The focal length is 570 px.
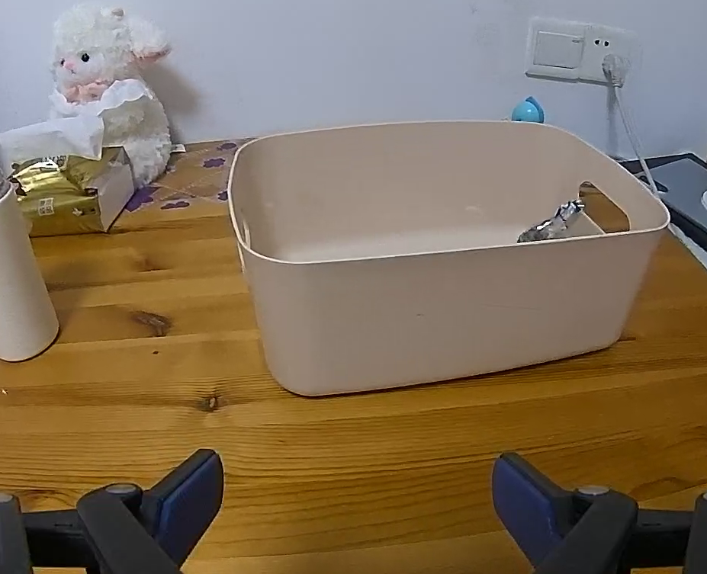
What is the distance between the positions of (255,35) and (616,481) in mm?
670

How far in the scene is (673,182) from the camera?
77.4 cm

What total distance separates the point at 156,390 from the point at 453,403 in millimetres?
211

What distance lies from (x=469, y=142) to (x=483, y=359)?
0.22m

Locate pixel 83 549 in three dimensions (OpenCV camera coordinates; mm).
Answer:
(-49, 46, 85)

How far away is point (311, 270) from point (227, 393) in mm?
135

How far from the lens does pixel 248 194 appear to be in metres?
0.46

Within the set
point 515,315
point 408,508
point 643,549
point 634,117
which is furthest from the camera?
point 634,117

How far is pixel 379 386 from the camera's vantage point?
1.230 ft

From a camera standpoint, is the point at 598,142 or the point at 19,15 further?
the point at 598,142

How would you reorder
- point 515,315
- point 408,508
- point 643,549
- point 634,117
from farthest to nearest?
point 634,117 → point 515,315 → point 408,508 → point 643,549

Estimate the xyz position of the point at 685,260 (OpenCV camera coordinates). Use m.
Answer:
(0.355, -0.034, 0.536)

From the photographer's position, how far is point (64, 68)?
582 millimetres

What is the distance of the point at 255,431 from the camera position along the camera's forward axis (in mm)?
359

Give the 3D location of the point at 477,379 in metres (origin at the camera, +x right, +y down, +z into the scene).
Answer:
(0.088, 0.065, 0.396)

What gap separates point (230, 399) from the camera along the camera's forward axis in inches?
15.08

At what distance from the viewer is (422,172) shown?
0.51 metres

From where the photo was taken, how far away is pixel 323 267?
0.30m

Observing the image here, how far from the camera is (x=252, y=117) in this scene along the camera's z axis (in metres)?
0.77

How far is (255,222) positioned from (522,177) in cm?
25.3

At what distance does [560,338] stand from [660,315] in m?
0.15

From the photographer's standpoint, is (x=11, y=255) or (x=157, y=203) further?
(x=157, y=203)
